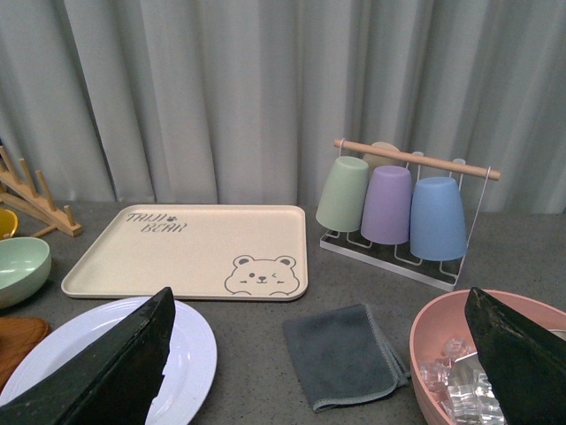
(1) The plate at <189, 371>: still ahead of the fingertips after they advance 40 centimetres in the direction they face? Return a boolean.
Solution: false
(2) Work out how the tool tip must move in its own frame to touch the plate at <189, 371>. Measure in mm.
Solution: left: 114 millimetres; down: 279 millimetres; forward: 179 millimetres
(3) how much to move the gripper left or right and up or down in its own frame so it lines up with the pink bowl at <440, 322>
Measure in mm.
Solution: right: 169 millimetres; down: 231 millimetres
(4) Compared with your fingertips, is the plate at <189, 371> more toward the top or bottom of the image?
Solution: bottom
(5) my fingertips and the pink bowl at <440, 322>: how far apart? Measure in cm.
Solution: 35.3 centimetres
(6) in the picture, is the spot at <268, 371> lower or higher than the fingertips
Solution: lower
